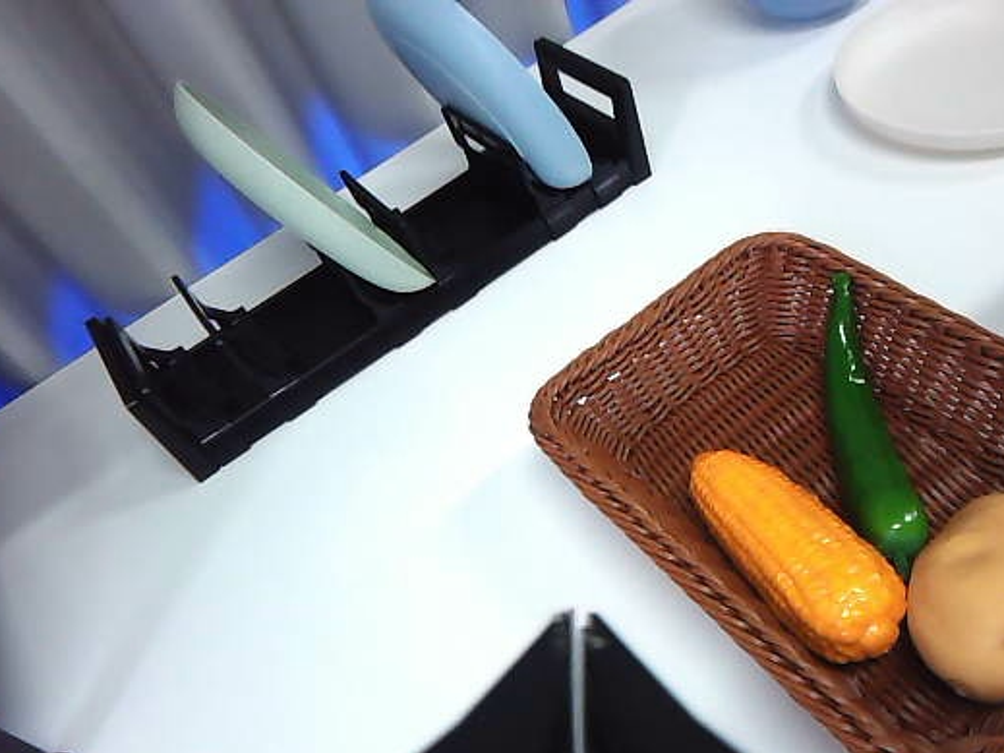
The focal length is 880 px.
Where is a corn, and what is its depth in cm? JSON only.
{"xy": [830, 585], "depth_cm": 36.9}
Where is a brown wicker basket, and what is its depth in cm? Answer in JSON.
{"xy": [714, 368], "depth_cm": 51.9}
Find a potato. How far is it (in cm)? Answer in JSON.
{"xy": [1003, 591], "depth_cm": 34.2}
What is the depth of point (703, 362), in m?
0.514
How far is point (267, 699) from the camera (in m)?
0.480
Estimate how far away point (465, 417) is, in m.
0.575
